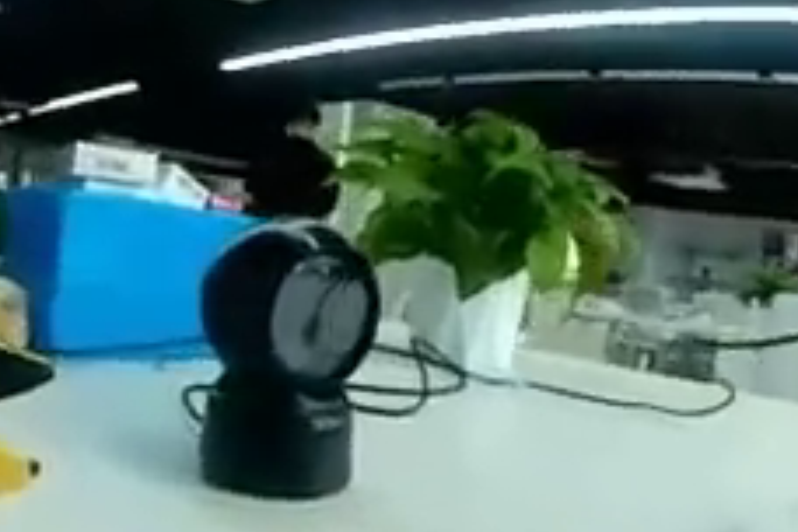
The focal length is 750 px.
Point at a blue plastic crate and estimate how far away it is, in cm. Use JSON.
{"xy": [106, 267], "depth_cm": 60.2}
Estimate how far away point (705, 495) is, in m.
0.450
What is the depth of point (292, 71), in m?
5.207
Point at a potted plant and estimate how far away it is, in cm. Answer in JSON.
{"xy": [488, 215], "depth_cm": 82.2}
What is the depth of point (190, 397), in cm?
52.8
